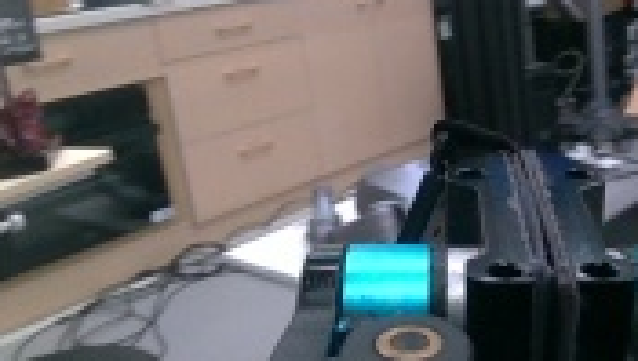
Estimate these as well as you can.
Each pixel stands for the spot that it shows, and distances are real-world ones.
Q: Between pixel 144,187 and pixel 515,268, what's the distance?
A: 267 centimetres
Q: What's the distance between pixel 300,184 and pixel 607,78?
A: 143 centimetres
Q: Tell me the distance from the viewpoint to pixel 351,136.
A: 318 centimetres
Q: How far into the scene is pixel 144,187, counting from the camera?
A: 270 centimetres
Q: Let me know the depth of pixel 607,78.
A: 334 centimetres
